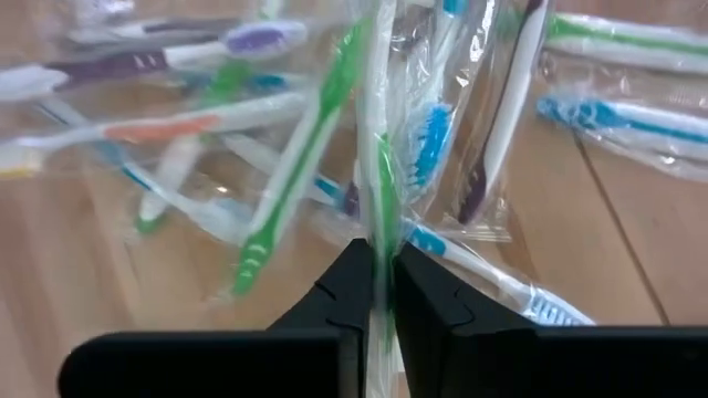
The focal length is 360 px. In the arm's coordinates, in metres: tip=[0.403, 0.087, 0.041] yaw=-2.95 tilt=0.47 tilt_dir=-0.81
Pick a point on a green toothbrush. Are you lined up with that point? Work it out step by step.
Green toothbrush: at (377, 166)
Where the gripper would land: (405, 244)
Error right in the image ≈ -0.006 m
Error up in the image ≈ 0.030 m
Image right, in the arm's axes = (cos(yaw), sin(yaw)) = (cos(-2.95), sin(-2.95)) = (-0.982, -0.190)
Image up, in the arm's axes = (-sin(yaw), cos(yaw)) = (0.190, -0.982)
Move = error right × image right + error up × image up = -0.006 × (-0.982, -0.190) + 0.030 × (0.190, -0.982) = (0.012, -0.028) m
New position = tip + move = (0.403, 0.087) + (0.012, -0.028) = (0.415, 0.059) m
Distance to move = √(0.012² + (-0.028)²) = 0.030 m
Lined up (within 0.02 m)? 0.030 ≥ 0.02, so no
